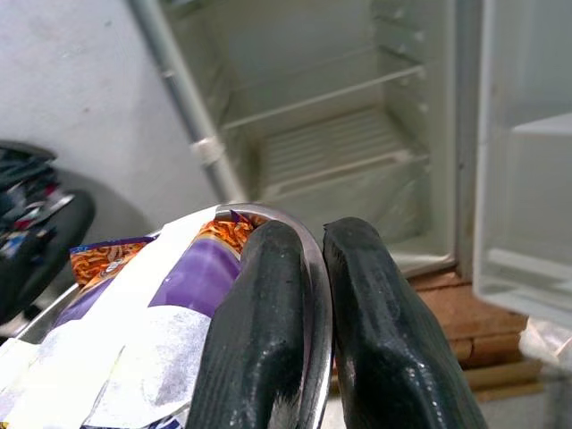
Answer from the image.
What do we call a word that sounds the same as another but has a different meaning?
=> It is called a homophone.
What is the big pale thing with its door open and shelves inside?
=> An empty refrigerator
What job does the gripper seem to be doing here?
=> Moving a container of packets, perhaps into the fridge
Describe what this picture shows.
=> Black gripper fingers hold the rim of a metal container with purple and orange packets in it, in front of an open, empty fridge.
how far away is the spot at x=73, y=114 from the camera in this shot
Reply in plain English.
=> 99.2 centimeters or so.
